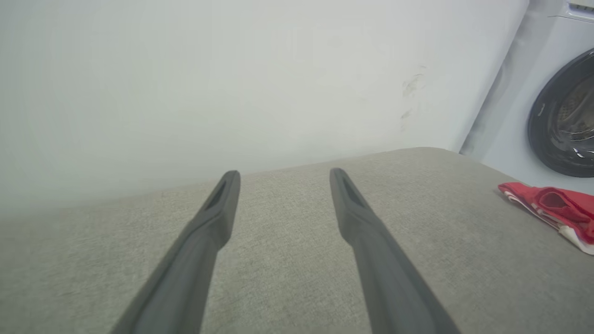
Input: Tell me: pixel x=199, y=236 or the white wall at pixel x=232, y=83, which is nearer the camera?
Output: Pixel x=199, y=236
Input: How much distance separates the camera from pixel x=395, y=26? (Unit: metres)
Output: ~0.555 m
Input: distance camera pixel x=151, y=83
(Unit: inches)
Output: ~14.4 in
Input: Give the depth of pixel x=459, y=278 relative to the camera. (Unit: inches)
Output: ~8.0 in
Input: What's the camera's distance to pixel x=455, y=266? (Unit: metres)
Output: ~0.214 m
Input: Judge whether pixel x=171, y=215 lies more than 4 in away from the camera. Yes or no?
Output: Yes
